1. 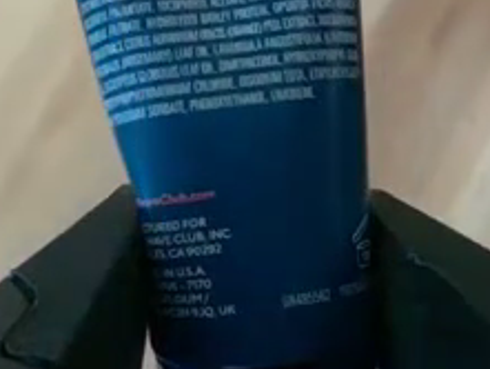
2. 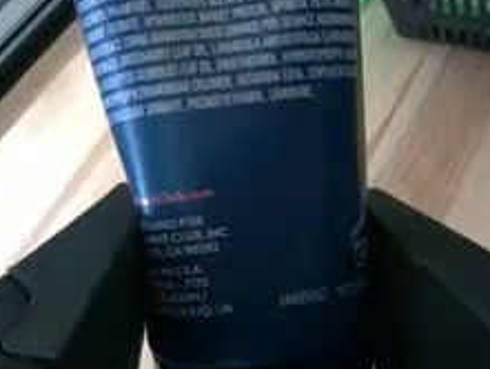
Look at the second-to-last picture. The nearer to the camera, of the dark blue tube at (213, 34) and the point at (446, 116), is the dark blue tube at (213, 34).
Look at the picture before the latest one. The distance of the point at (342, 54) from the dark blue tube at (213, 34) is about 1.6 centimetres.
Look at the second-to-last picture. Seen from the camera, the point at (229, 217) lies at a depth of 8.9 centimetres.
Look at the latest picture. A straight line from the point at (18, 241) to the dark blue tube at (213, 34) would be 31.0 centimetres long.
